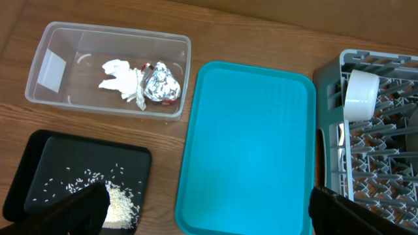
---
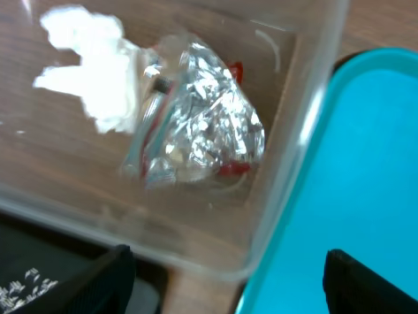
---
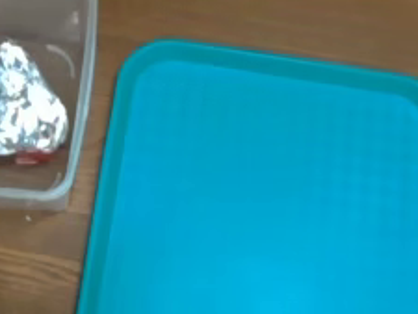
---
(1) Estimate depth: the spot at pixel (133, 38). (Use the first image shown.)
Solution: The camera is 47.8 cm from the spot at pixel (133, 38).
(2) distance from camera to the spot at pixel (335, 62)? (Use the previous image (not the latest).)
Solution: Roughly 23.0 cm from the viewpoint.
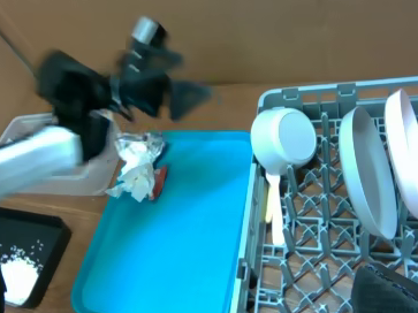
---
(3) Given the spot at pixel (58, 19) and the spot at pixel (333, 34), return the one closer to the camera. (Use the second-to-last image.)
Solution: Pretty sure it's the spot at pixel (58, 19).
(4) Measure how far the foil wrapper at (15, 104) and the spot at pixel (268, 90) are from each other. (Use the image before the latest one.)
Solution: Roughly 22.7 cm.
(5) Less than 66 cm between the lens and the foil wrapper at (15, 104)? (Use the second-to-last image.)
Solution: Yep.
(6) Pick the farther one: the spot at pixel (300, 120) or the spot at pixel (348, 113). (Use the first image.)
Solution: The spot at pixel (300, 120) is further away.
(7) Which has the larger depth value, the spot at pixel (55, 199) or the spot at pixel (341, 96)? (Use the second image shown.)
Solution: The spot at pixel (55, 199) is deeper.
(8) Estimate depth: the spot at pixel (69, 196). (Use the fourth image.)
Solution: The depth is 84.8 cm.
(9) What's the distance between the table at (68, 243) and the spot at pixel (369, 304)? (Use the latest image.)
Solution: Approximately 77.0 cm.
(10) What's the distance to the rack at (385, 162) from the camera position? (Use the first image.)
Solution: 50.0 cm or so.
